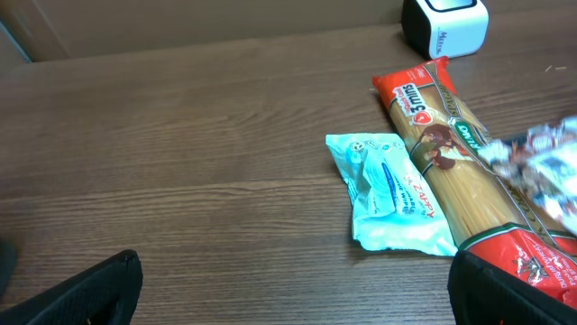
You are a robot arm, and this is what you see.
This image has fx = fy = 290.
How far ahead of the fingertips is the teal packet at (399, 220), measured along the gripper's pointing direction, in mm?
approximately 121mm
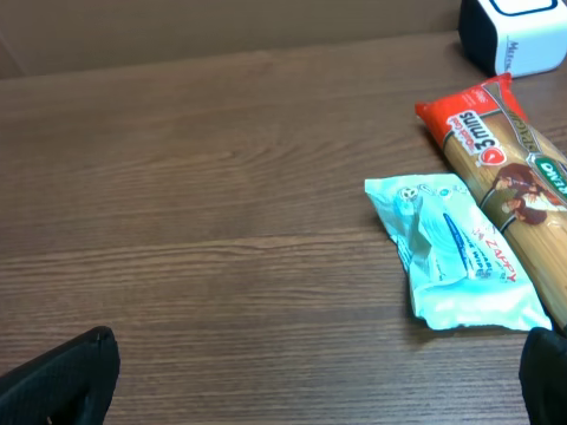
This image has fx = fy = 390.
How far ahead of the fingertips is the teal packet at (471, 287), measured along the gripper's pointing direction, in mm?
approximately 120mm
